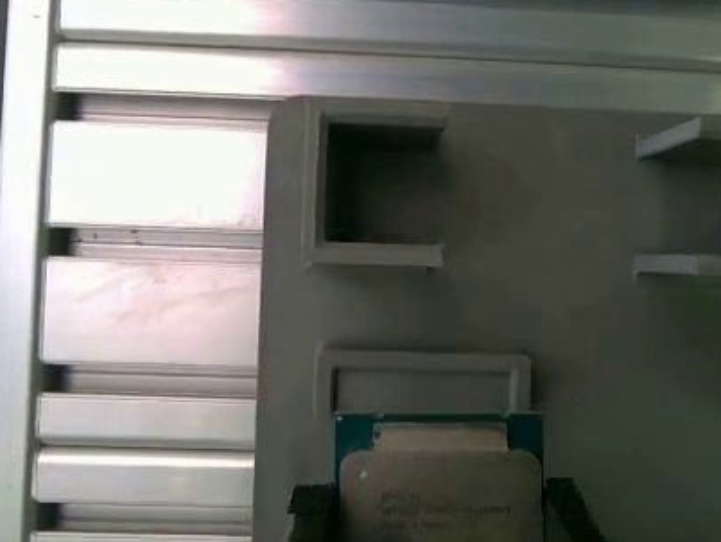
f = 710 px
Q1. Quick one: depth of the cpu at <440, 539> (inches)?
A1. That's 5.8 in.

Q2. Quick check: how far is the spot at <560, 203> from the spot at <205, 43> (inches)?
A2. They're about 4.5 in apart.

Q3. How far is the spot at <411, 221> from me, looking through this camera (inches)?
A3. Maybe 8.0 in.

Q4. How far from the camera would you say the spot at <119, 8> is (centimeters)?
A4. Close to 21.0 cm.

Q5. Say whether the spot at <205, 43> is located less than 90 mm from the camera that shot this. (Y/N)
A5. N

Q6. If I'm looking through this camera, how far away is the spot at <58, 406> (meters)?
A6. Approximately 0.214 m.

